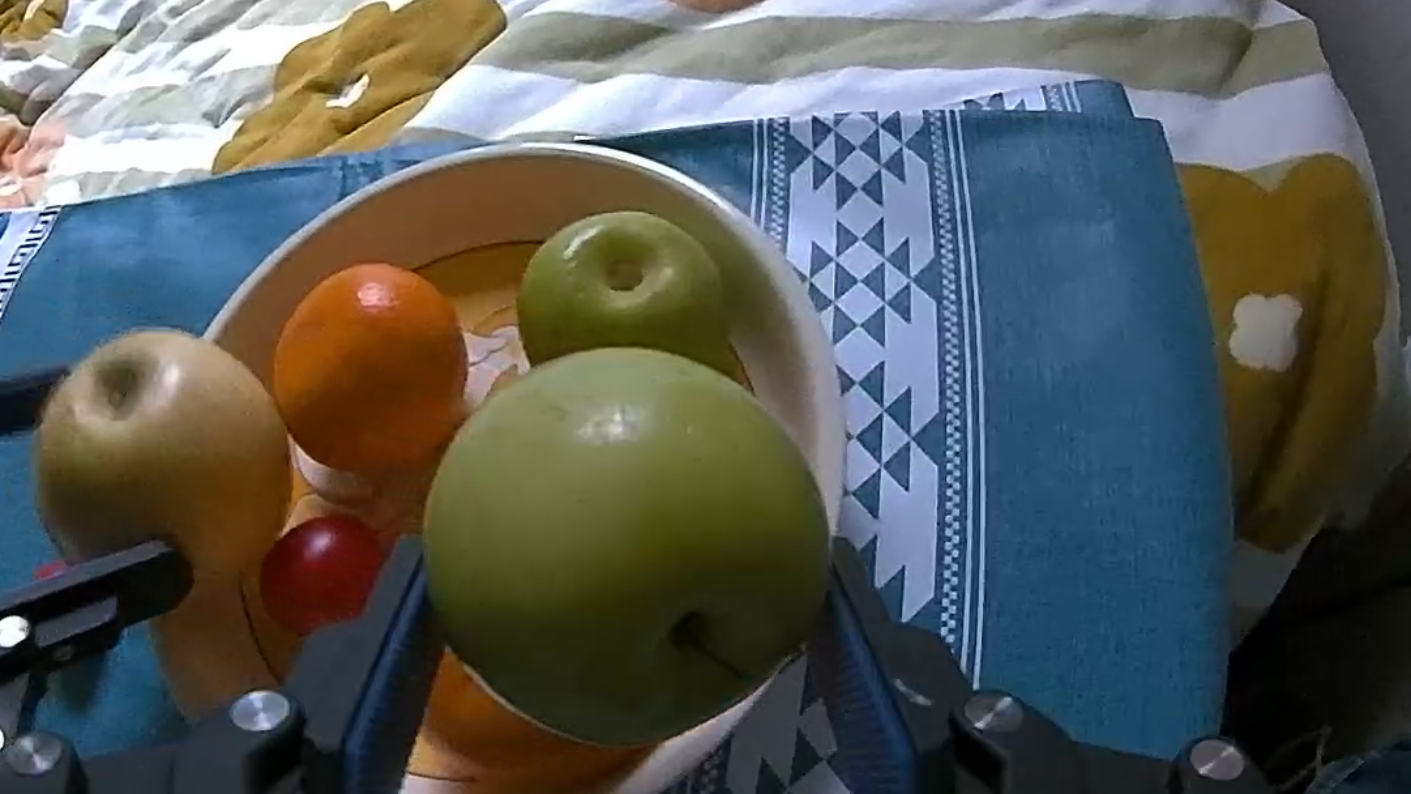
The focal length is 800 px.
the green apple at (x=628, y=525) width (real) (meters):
0.051
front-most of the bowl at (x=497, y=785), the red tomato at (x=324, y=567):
bowl
